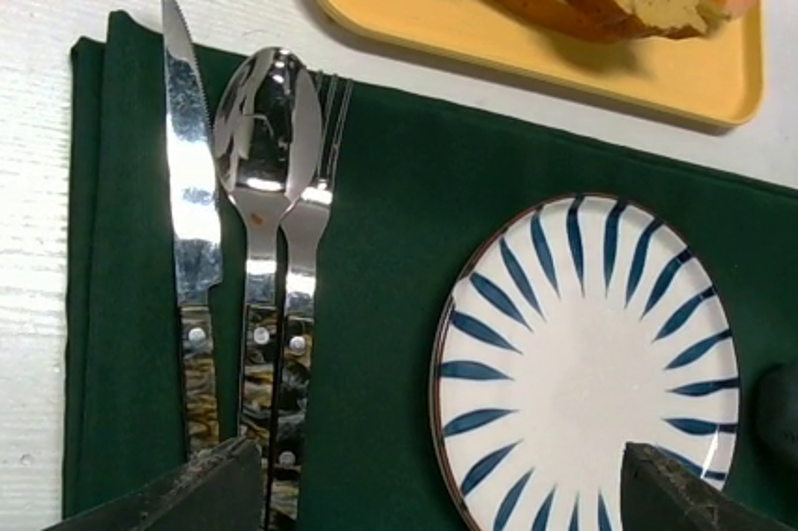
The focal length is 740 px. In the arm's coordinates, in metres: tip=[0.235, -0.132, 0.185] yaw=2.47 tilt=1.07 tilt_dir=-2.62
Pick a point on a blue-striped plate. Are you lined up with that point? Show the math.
Blue-striped plate: pixel (584, 339)
Spot straight below the gripper: (213, 442)
Gap right in the image ≈ 0.181 m
Gap up in the image ≈ 0.052 m
Image right, in the arm's axes = (cos(yaw), sin(yaw)) = (cos(2.47), sin(2.47)) = (-0.783, 0.622)
Image up, in the arm's axes = (-sin(yaw), cos(yaw)) = (-0.622, -0.783)
Move = gap right * image right + gap up * image up = 0.181 * (-0.783, 0.622) + 0.052 * (-0.622, -0.783) = (-0.174, 0.072) m
Goal = tip + move = (0.235, -0.132) + (-0.174, 0.072) = (0.061, -0.060) m
Distance to move = sqrt((-0.174)^2 + 0.072^2) = 0.188 m
Lined up (within 0.02 m)? 0.188 >= 0.02, so no
